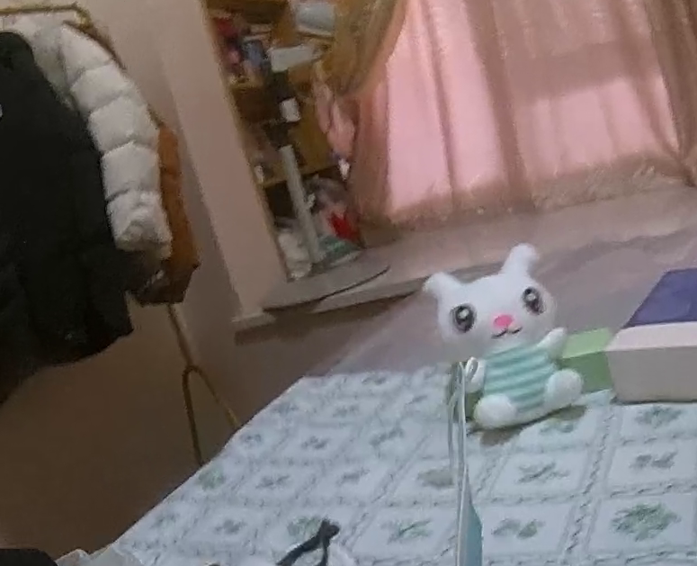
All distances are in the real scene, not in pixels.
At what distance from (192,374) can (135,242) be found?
2.318ft

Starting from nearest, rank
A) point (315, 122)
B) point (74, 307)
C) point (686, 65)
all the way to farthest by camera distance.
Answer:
point (74, 307) < point (686, 65) < point (315, 122)

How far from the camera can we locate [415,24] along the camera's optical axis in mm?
2270

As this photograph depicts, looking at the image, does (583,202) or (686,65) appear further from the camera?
(583,202)

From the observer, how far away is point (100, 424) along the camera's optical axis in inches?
62.67

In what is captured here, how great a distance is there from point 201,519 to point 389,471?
20.8 centimetres

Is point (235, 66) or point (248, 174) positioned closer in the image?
point (248, 174)

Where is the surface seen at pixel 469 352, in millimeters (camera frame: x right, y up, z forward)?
(121, -69, 668)

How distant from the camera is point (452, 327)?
67.5 centimetres

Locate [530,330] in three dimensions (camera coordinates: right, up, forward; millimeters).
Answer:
(180, -45, 654)

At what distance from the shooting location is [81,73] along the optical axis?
124.0cm

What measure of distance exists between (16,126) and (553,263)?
105.8 cm

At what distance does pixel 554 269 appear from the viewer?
1237mm

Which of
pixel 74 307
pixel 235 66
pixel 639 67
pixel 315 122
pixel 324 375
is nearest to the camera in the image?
pixel 324 375

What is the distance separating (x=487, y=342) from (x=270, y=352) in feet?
4.39

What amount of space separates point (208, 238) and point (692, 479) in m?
1.66

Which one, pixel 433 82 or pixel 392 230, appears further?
pixel 392 230

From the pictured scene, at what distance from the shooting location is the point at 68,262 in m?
1.11

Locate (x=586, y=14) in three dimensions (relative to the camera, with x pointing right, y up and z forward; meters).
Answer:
(0.724, 0.911, 1.989)

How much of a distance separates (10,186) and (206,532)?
2.479 ft

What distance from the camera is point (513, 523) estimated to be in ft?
1.60

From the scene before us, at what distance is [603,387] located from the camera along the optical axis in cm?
67.3

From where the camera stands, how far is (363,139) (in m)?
2.44
